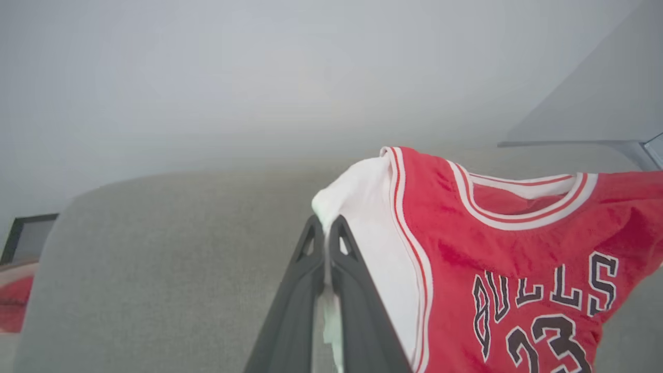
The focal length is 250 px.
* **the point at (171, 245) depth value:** 31.5 cm
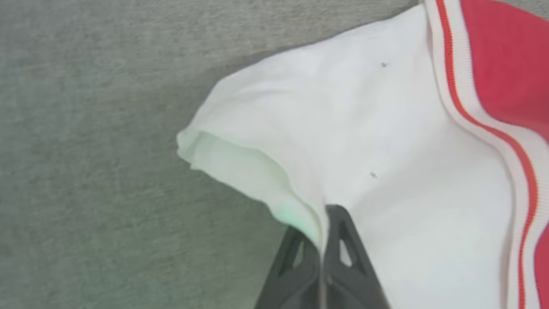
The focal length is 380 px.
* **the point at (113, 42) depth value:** 14.2 cm
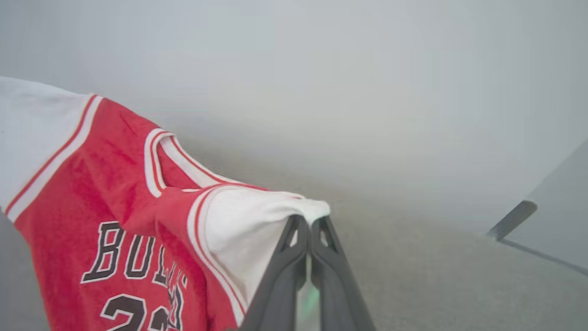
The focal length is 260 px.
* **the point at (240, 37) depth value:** 45.8 cm
